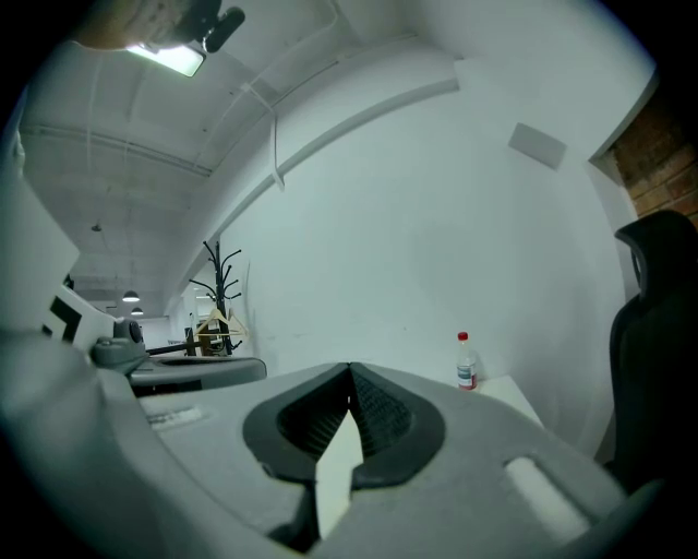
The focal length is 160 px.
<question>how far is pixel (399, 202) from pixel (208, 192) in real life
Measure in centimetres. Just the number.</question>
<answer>284.1</answer>
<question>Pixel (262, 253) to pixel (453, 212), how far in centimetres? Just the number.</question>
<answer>121.2</answer>
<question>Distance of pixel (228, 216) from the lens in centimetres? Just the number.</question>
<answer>140.8</answer>
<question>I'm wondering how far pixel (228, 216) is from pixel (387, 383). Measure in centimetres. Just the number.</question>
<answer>194.6</answer>
